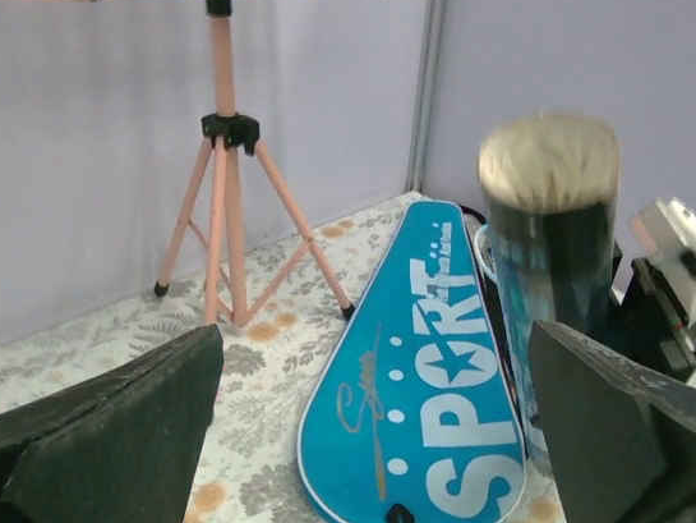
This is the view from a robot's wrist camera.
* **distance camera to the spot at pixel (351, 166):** 102 centimeters.
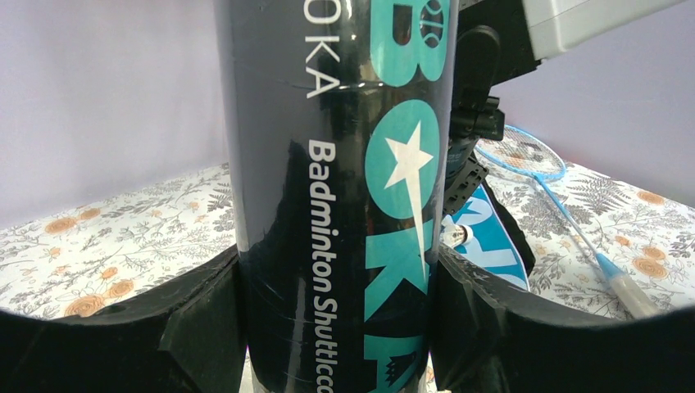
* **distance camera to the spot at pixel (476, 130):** 28 centimeters.
